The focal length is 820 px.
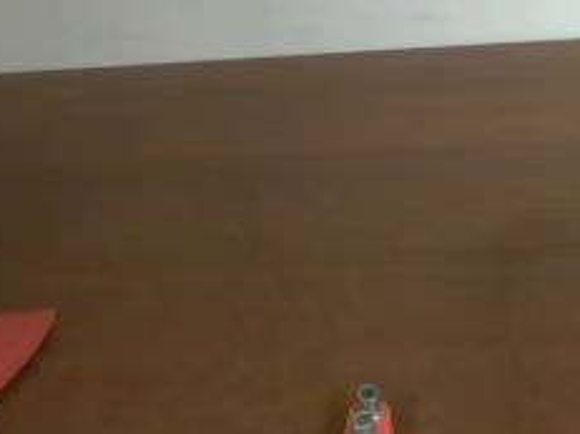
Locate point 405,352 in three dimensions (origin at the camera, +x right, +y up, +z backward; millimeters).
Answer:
(50, -57, -348)

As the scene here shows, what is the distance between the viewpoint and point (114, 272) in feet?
1.423

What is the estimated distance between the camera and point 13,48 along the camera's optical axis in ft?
2.257

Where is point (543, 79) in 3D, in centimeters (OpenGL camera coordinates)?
(17.7, 9.6, -54.8)

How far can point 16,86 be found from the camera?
2.207 feet

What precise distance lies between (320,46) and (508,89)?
0.164 m

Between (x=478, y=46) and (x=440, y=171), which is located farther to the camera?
(x=478, y=46)

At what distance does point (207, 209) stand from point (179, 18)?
9.29 inches

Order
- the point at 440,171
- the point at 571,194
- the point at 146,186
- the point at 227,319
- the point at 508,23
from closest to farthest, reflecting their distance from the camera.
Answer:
the point at 227,319 < the point at 571,194 < the point at 440,171 < the point at 146,186 < the point at 508,23

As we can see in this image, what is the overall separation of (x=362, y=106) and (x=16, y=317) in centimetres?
26.1

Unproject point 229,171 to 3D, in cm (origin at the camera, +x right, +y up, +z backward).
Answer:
(-3.5, 2.8, -50.3)

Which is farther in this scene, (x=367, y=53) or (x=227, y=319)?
(x=367, y=53)

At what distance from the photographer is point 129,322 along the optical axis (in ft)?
1.299

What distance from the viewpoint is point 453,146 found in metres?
0.489

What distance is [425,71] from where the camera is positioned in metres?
0.588

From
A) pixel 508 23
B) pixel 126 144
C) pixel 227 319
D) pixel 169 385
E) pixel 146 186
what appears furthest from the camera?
pixel 508 23

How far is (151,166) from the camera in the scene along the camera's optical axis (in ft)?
1.718

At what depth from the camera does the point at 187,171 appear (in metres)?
0.511

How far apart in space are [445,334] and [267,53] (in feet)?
1.176

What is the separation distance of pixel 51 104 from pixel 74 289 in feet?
0.826

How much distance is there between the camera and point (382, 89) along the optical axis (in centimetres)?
57.3

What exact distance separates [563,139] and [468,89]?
0.099 m

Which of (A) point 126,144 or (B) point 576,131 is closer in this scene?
(B) point 576,131
